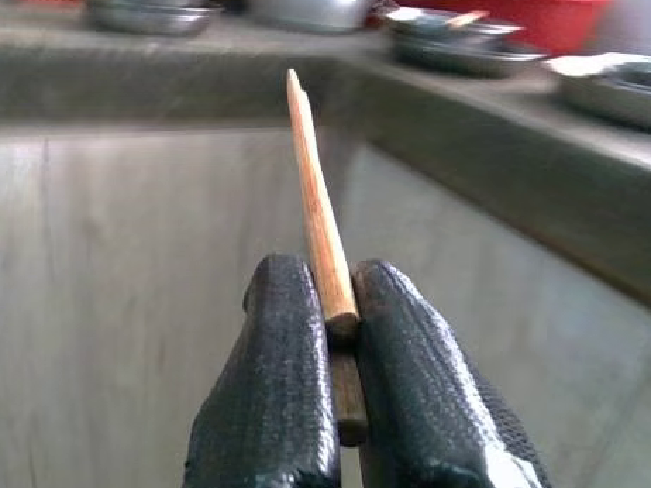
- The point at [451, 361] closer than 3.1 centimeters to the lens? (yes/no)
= no
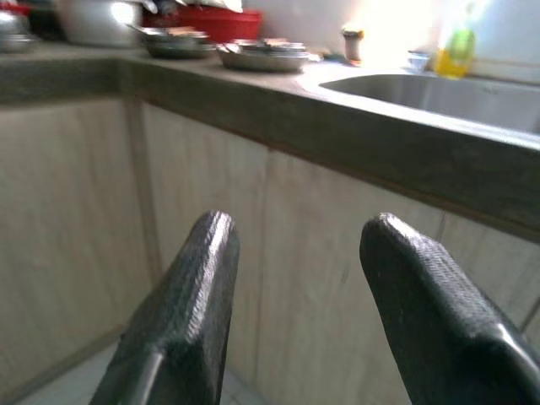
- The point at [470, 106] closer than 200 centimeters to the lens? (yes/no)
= yes
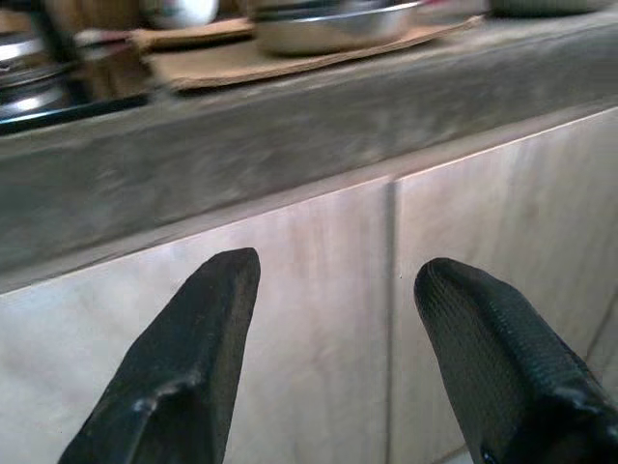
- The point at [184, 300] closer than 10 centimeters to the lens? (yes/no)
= yes
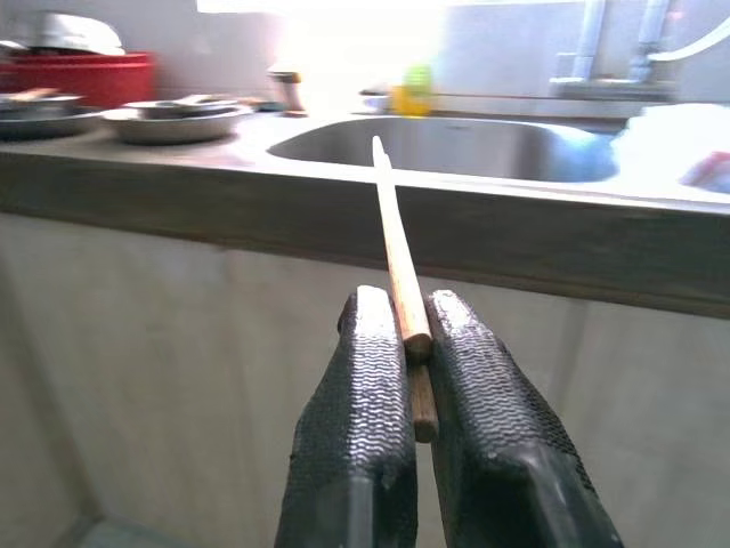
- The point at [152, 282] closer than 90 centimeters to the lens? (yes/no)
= yes
